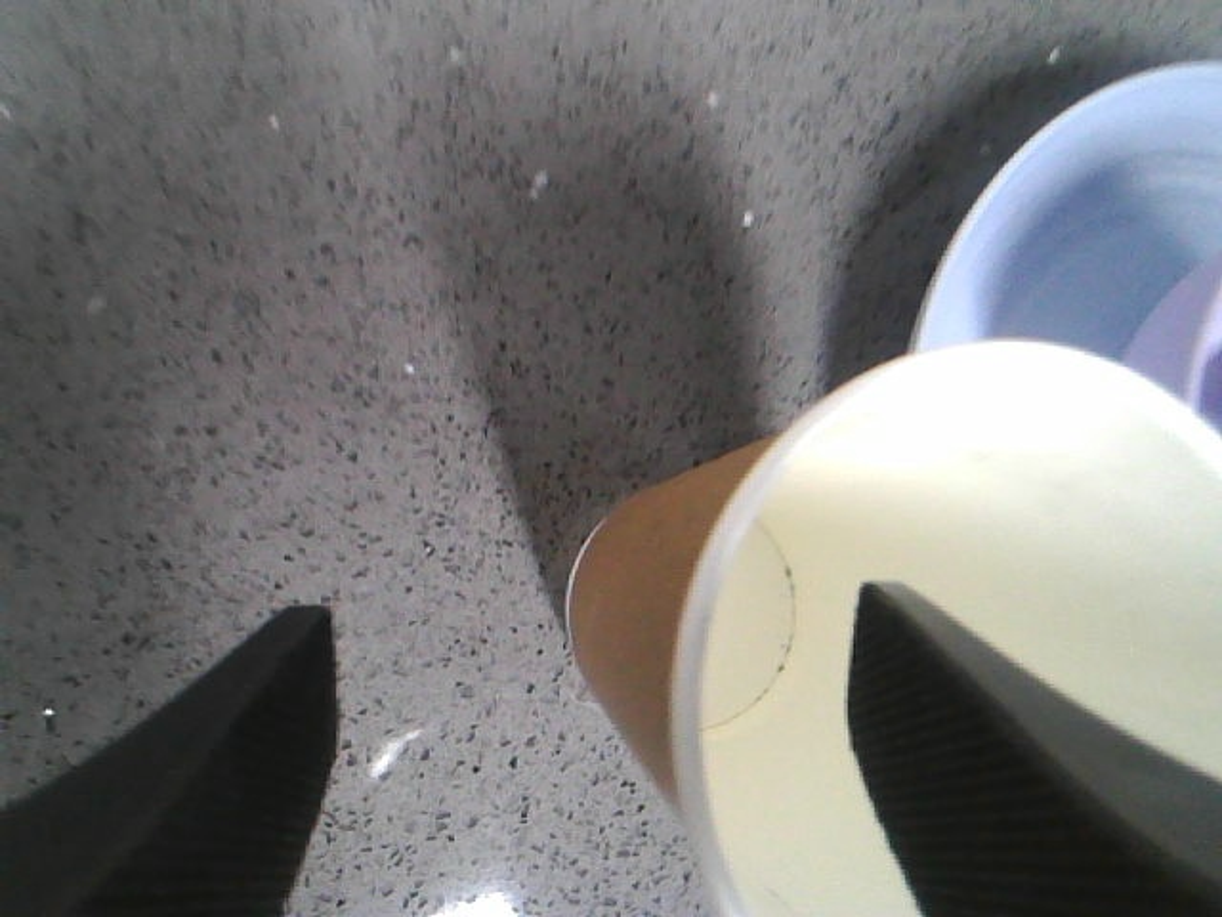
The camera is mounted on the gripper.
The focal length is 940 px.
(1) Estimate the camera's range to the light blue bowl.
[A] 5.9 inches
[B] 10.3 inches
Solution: B
